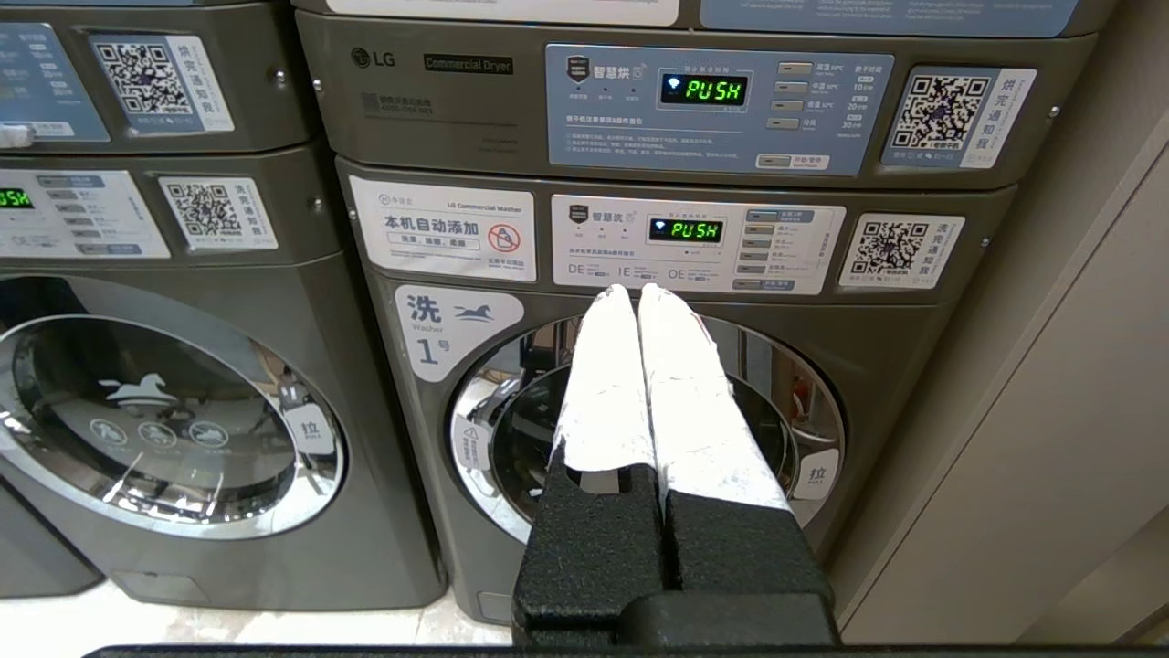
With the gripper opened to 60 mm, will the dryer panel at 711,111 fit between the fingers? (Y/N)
N

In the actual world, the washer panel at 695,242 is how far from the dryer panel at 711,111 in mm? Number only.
131

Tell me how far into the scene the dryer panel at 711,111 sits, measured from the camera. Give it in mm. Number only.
501

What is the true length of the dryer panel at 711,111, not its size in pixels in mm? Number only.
278

